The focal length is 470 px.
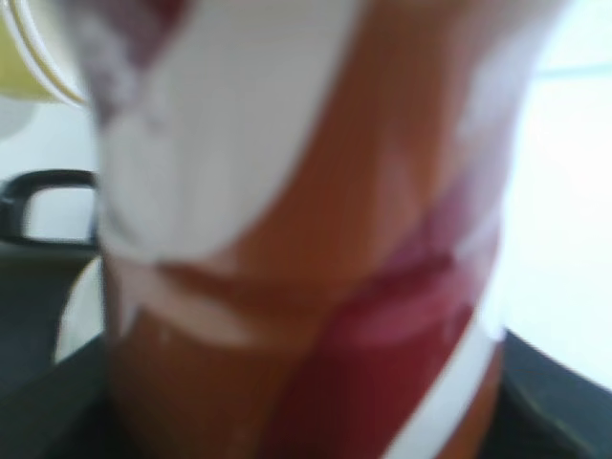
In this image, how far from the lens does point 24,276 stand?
0.457ft

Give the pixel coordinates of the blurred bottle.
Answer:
(288, 240)

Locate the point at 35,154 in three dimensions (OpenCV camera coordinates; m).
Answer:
(-0.133, -0.028, 0.231)

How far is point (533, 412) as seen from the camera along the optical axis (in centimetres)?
6.4

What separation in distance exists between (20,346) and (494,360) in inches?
4.80

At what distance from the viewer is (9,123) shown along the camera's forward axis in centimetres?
21.9

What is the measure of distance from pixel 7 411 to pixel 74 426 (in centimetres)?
1.2

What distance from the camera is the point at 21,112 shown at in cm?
22.7

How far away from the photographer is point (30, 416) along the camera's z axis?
64mm

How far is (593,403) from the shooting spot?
0.218 feet

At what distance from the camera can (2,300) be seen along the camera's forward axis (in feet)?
0.440

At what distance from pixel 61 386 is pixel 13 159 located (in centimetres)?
18.4

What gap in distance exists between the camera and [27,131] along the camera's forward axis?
0.229 meters

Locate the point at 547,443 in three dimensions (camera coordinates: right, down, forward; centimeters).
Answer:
(2.9, 2.8, 5.6)
